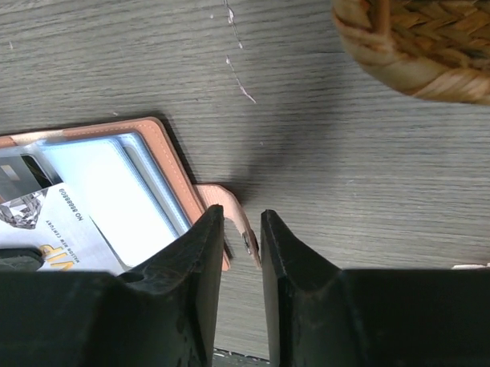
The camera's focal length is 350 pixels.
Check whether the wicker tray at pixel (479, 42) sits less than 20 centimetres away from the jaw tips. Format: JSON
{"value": true}
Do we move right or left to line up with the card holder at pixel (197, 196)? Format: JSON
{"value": "left"}
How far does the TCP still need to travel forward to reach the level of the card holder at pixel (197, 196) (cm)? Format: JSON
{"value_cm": 2.2}
